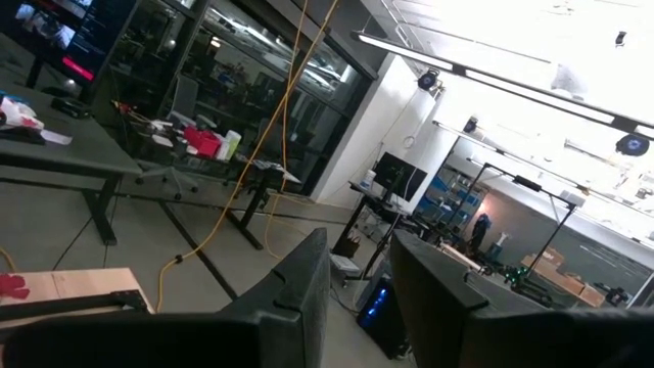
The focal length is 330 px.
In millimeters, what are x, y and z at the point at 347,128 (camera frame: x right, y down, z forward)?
(241, -906, 5381)

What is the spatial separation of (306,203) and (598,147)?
417.3cm

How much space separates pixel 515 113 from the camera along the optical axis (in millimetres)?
4705

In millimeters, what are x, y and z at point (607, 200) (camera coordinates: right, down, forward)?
(3527, 216, 4206)

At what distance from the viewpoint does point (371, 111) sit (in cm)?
531.2

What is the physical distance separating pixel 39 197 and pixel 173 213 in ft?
3.207

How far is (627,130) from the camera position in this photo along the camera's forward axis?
7.358ft

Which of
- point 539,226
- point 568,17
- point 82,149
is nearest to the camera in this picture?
point 82,149

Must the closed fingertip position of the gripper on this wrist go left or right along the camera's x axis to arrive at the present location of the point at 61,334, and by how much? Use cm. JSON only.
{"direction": "left", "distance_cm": 4.0}

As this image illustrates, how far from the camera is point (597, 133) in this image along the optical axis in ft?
13.165

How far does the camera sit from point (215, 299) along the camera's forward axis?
2251 mm

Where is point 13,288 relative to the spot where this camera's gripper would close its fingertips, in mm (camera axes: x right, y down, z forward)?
(-638, 187, 534)

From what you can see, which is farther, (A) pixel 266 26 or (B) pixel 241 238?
(A) pixel 266 26

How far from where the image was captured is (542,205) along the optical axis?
4.276 m

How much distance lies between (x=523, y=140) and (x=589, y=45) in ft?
6.665

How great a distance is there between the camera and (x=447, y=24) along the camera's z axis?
152.84 inches

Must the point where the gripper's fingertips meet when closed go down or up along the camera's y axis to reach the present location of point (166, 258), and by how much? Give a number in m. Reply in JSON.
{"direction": "down", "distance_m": 0.516}

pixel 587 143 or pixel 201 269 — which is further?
pixel 587 143

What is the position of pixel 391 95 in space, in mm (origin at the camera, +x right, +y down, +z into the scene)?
(958, -1443, 5389)

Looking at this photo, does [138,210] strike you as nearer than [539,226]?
Yes

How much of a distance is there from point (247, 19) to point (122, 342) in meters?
4.187

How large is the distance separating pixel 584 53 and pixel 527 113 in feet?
5.294

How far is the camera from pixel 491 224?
14.839 feet

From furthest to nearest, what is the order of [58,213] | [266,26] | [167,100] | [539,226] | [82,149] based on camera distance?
1. [539,226]
2. [266,26]
3. [167,100]
4. [58,213]
5. [82,149]

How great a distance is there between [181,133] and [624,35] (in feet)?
11.350

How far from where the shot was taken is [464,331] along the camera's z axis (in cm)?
5.9

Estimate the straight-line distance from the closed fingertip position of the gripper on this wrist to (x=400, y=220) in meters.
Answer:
3.356
